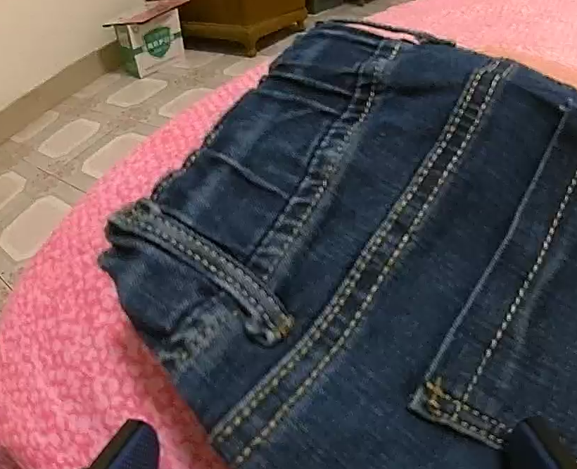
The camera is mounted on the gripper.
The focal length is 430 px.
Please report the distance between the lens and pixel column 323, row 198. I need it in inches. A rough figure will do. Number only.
5
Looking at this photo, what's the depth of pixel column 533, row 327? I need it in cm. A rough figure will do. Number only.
11
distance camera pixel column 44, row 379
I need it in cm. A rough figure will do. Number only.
14
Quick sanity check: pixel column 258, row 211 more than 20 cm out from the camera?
no
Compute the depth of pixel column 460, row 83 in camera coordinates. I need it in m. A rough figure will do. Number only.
0.13
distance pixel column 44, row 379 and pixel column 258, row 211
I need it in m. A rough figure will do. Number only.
0.11
